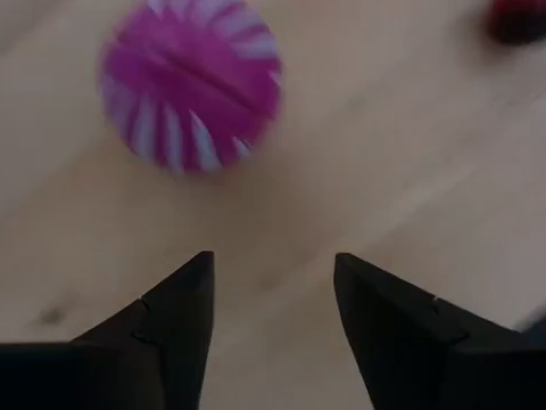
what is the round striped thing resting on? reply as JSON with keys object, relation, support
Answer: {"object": "round striped thing", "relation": "on", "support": "wooden surface"}
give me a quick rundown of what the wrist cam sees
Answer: The camera looks down at a pale wooden surface, with two black gripper fingers open at the bottom of the view. A round magenta object with whitish stripes around its rim sits toward the upper left, and part of something dark red shows at the top right corner. The image is dim and rather blurry.
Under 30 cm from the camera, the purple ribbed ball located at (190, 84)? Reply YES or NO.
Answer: YES
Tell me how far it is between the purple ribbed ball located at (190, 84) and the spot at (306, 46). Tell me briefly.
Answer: Straight line: 6.0 cm.
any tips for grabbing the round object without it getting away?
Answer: Center the open fingers over it and close slowly with light force, since it may roll or squash.
